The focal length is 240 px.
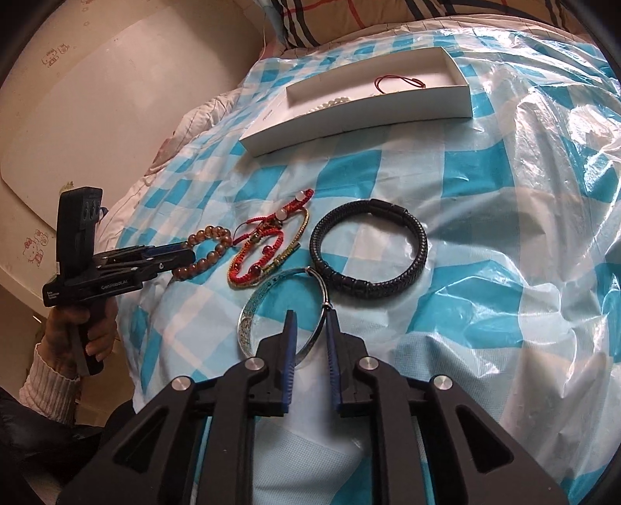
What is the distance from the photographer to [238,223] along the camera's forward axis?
0.783ft

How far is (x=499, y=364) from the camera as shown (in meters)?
0.07

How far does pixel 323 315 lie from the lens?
0.12m

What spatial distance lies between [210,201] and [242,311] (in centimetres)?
19.0

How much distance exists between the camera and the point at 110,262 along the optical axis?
0.18 m

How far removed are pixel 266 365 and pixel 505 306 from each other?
110 millimetres

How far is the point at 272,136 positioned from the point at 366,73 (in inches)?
7.83

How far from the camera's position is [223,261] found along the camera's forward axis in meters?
0.20

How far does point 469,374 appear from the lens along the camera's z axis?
71 mm

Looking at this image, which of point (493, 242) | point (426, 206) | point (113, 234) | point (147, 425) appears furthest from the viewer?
point (113, 234)

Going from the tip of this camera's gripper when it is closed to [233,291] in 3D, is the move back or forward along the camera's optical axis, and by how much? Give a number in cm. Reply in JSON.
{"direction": "forward", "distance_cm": 4.5}

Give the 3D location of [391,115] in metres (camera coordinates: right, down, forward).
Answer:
(0.079, -0.145, 0.197)

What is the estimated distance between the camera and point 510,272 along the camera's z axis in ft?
0.31

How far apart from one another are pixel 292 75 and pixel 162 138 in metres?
0.54

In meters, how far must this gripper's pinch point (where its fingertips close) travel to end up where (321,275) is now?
0.03

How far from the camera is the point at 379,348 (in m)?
0.10

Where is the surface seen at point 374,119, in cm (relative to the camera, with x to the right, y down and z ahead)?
(6.4, -14.4, 20.9)

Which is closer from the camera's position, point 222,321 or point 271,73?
point 222,321

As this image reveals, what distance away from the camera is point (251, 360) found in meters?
0.08

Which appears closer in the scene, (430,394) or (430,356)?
(430,394)

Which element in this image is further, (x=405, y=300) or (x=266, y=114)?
(x=266, y=114)

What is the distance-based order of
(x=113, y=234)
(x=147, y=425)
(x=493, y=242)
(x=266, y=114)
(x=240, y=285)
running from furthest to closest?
(x=113, y=234)
(x=266, y=114)
(x=240, y=285)
(x=493, y=242)
(x=147, y=425)

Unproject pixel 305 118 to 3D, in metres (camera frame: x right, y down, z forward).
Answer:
(-0.007, -0.158, 0.233)

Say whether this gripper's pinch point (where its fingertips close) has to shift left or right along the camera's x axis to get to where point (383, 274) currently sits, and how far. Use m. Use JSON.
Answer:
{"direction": "right", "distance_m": 0.041}

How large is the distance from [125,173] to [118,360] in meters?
0.64

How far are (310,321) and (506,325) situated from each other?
0.339ft

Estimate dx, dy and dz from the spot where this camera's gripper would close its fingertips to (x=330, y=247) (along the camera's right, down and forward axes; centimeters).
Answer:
(1.2, -4.6, 3.6)
